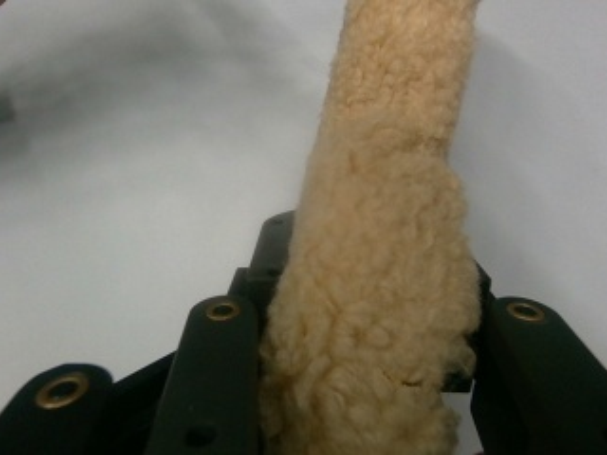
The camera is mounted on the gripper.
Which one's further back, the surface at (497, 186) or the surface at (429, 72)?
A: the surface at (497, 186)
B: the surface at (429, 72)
A
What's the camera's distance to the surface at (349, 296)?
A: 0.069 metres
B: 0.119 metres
A
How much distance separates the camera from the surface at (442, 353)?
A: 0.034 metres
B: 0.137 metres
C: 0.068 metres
C
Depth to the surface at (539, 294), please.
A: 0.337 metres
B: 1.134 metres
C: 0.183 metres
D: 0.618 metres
C
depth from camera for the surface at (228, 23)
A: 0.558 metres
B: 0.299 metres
B
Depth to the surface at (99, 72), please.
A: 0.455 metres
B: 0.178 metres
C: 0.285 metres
C
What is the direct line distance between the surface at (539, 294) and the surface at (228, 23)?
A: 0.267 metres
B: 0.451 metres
A
